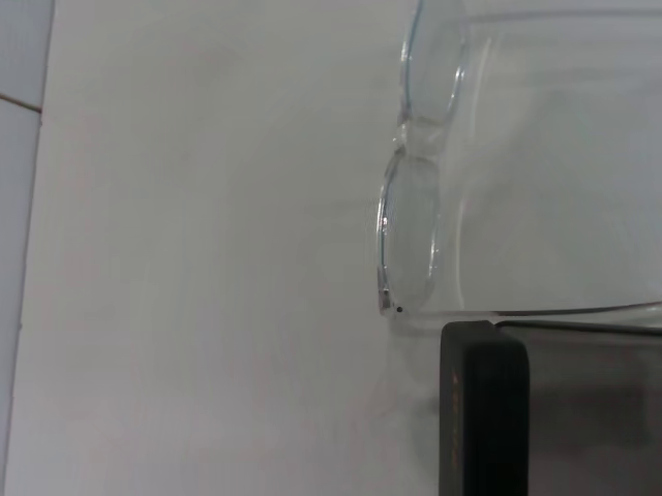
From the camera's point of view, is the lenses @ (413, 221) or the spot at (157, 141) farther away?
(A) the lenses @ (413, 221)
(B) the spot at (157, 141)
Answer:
B
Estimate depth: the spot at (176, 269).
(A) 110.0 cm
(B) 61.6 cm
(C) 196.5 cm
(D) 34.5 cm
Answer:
D
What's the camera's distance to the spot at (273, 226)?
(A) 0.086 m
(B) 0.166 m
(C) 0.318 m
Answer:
C
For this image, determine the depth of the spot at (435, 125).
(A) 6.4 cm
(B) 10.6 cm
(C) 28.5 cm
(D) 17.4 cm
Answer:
C
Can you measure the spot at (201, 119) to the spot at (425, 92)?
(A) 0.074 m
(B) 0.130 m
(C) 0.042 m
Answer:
B
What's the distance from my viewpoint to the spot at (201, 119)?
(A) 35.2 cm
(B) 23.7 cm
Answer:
A
